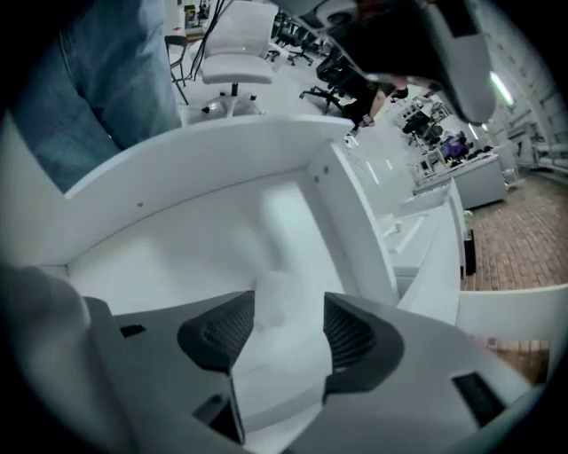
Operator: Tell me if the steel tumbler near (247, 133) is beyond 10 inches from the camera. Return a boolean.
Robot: This image doesn't seem to have a steel tumbler in it.
